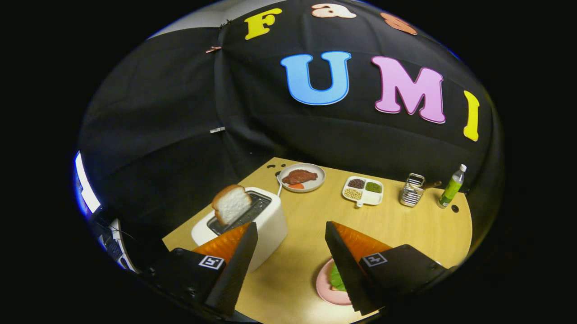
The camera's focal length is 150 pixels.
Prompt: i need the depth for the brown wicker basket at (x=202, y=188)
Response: not in the image

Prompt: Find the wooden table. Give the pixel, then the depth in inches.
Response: (x=406, y=225), 13.4 in

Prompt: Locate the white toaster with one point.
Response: (x=266, y=221)

